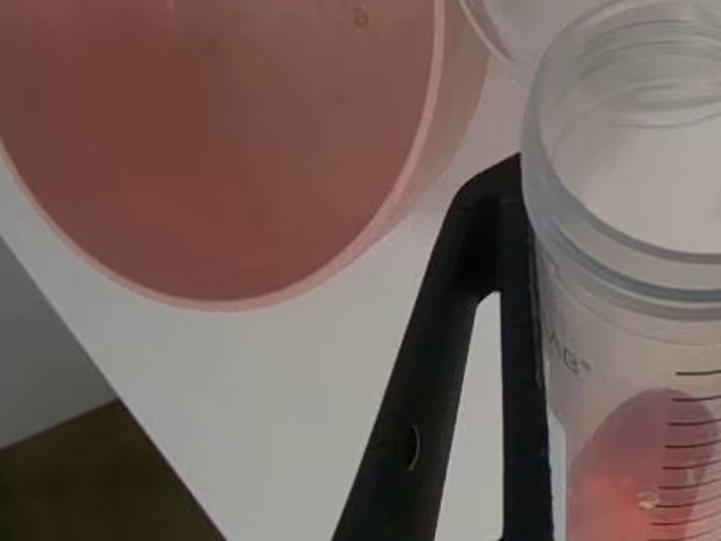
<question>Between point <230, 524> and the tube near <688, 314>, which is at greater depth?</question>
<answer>Point <230, 524></answer>
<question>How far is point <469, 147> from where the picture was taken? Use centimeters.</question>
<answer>34.1 cm</answer>
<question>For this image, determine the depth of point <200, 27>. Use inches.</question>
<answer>14.0 in</answer>
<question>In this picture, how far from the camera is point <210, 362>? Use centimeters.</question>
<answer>41.7 cm</answer>
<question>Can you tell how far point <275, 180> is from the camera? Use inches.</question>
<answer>13.4 in</answer>
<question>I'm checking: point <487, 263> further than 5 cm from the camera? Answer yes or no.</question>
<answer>Yes</answer>
